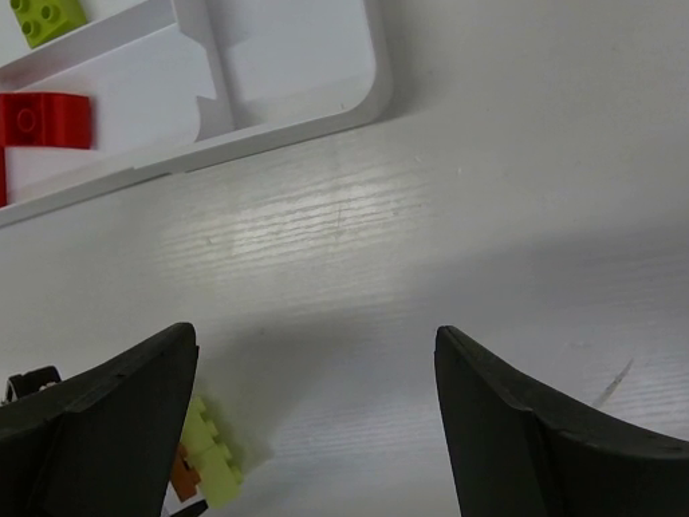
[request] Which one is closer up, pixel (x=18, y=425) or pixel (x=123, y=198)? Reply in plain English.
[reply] Out of pixel (x=18, y=425) and pixel (x=123, y=198), closest to the camera is pixel (x=18, y=425).
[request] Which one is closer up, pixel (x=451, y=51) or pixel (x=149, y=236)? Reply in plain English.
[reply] Out of pixel (x=451, y=51) and pixel (x=149, y=236), closest to the camera is pixel (x=451, y=51).
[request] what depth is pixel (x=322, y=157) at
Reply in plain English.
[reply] The image puts pixel (x=322, y=157) at a depth of 286 mm.
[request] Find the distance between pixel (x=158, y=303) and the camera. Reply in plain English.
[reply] From the viewpoint of this photo, pixel (x=158, y=303) is 325 mm away.
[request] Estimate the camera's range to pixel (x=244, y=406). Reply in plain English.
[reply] Looking through the camera, pixel (x=244, y=406) is about 316 mm away.
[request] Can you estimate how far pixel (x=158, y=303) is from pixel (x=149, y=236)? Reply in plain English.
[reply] The real-world distance between pixel (x=149, y=236) and pixel (x=158, y=303) is approximately 42 mm.
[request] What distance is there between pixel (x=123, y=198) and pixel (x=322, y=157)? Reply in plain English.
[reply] distance from pixel (x=123, y=198) to pixel (x=322, y=157) is roughly 132 mm
